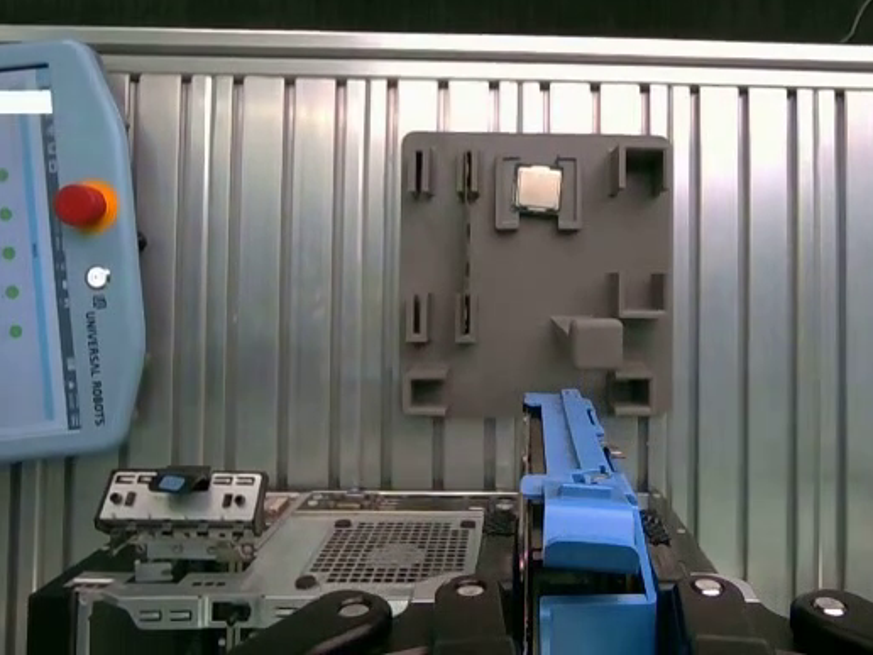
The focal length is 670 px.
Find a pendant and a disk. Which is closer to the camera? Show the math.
Pendant: at (61, 249), depth ≈ 46.7 cm
Disk: at (577, 495), depth ≈ 14.0 cm
Comparison: 14.0 < 46.7
Closer: disk
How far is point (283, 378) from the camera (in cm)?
51.0
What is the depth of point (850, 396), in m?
0.530
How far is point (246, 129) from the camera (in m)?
0.514
